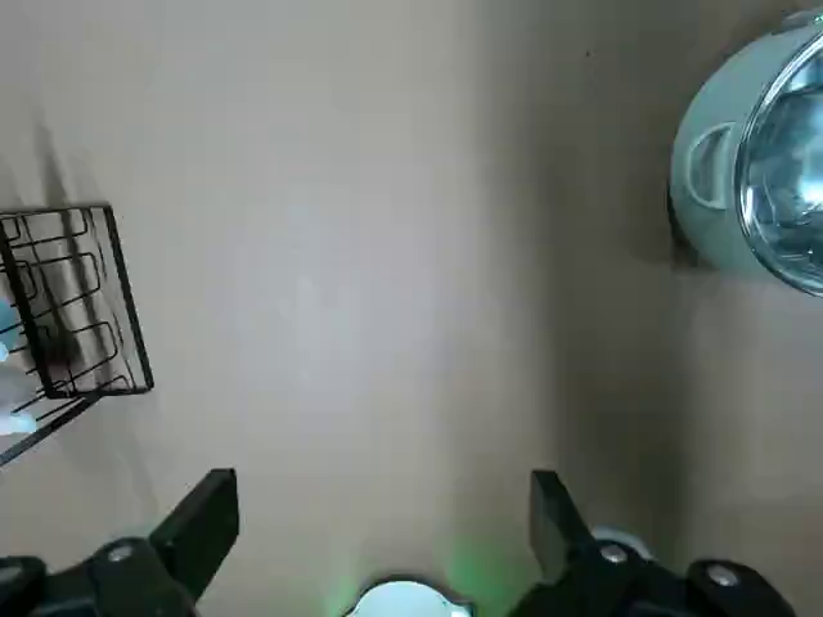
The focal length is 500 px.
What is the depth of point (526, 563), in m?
0.681
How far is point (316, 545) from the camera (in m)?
0.680
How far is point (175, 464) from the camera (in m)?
0.648
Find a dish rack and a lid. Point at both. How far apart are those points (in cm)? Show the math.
Dish rack: pixel (64, 279), depth ≈ 58.1 cm
Lid: pixel (778, 174), depth ≈ 49.4 cm
Offset in the image plane ≈ 78.1 cm
Depth offset = 58.1 − 49.4 = 8.7 cm
Straight-line distance = √(offset in the image plane² + depth offset²) = √(78.1² + 8.7²) = 78.6 cm
